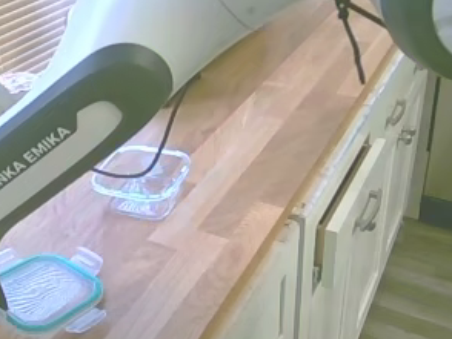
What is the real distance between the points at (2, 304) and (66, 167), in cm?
37.3
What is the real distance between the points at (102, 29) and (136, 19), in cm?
2.1
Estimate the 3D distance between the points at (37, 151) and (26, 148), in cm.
0.7
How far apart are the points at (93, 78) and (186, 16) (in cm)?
6.7
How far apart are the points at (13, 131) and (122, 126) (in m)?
0.066
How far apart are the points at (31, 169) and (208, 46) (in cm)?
13.5
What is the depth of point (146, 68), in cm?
35.8
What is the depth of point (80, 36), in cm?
36.5
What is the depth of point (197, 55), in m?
0.382
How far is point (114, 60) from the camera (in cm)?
35.2
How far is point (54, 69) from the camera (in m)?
0.369
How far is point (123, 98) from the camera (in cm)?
36.0
